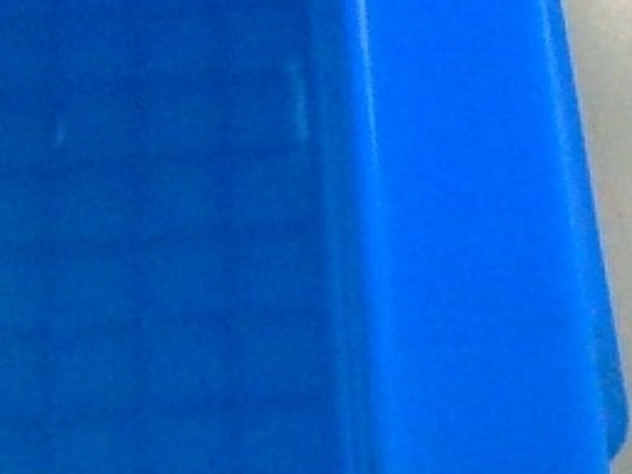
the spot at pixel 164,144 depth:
9.9 inches
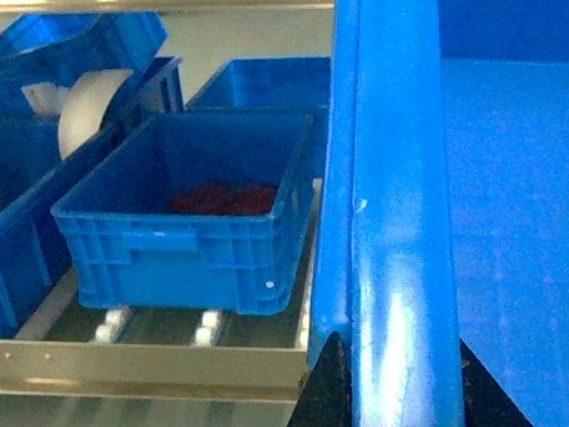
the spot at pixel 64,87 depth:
48.8 inches
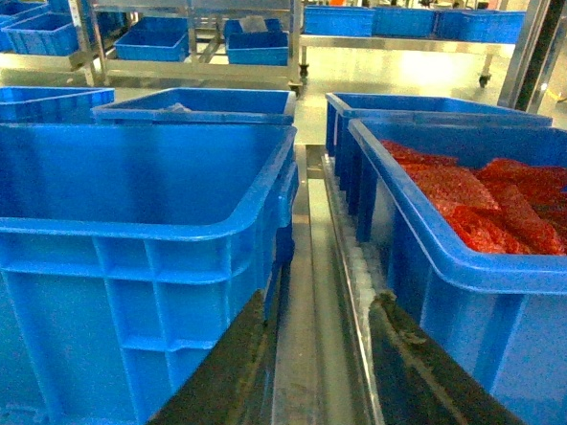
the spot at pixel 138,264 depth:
8.3 inches
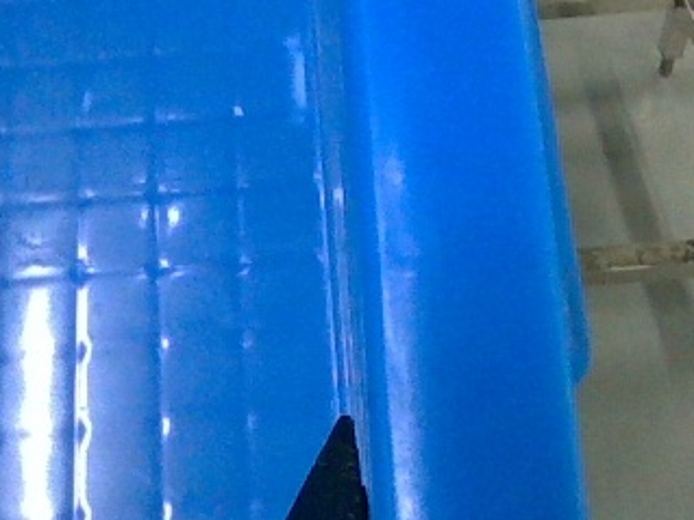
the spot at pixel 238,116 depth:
9.7 inches
